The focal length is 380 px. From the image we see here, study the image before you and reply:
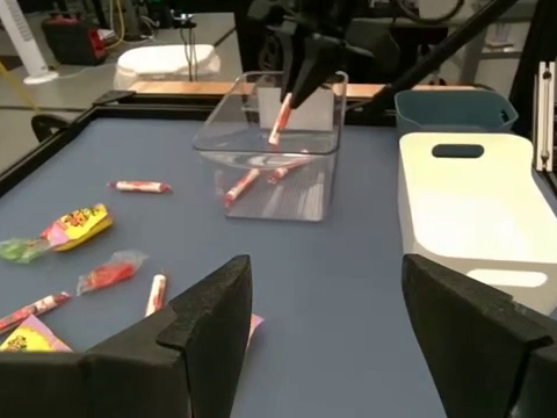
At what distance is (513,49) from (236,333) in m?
2.638

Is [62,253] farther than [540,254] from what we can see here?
Yes

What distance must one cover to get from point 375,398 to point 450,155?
11.34 inches

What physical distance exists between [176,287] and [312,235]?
155mm

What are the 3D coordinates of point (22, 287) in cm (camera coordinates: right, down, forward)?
(-26.6, 8.2, 39.6)

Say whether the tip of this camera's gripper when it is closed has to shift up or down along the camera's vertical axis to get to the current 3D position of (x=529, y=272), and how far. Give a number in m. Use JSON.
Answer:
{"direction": "down", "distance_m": 0.028}

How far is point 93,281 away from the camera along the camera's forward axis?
38.5cm

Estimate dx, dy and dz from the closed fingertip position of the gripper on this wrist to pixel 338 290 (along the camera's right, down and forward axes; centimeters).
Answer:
(4.4, 5.9, 25.2)

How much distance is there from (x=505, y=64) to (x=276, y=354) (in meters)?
2.556

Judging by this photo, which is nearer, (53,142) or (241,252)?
(241,252)

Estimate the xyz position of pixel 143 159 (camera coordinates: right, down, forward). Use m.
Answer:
(-0.207, -0.076, 0.585)

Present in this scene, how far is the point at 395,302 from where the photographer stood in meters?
0.344

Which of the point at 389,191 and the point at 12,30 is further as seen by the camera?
the point at 12,30

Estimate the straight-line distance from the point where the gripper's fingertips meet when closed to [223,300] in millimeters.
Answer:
40

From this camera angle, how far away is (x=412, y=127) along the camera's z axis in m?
0.500

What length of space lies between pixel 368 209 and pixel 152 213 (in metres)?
0.268

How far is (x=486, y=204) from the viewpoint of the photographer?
0.426 metres

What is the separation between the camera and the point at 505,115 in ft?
1.697

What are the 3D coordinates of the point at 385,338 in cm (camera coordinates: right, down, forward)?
(9.2, 11.1, 31.6)

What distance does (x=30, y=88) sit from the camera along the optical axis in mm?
3410

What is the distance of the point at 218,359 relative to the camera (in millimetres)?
76

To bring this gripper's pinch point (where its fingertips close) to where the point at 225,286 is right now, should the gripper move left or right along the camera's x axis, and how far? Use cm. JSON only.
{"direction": "left", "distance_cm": 2.6}

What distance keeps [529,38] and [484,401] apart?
0.597 metres

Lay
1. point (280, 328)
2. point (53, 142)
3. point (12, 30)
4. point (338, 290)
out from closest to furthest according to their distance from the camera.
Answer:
point (280, 328) → point (338, 290) → point (53, 142) → point (12, 30)

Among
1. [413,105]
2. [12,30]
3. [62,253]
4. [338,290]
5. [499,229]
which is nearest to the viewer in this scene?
[338,290]

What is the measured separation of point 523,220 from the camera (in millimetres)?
377

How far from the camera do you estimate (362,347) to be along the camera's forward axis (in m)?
0.311
